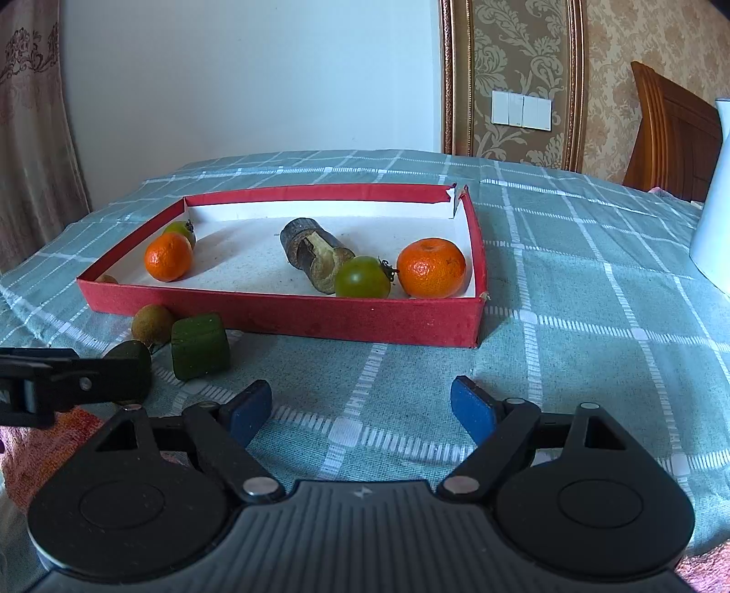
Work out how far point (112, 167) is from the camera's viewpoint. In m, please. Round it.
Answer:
0.88 m
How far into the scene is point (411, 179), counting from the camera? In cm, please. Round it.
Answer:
45 cm
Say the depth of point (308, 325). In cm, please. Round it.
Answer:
19 cm
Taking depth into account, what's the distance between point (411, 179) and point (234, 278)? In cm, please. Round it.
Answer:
30 cm
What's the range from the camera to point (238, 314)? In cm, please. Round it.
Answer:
19 cm
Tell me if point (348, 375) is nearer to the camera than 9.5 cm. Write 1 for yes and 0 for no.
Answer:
0
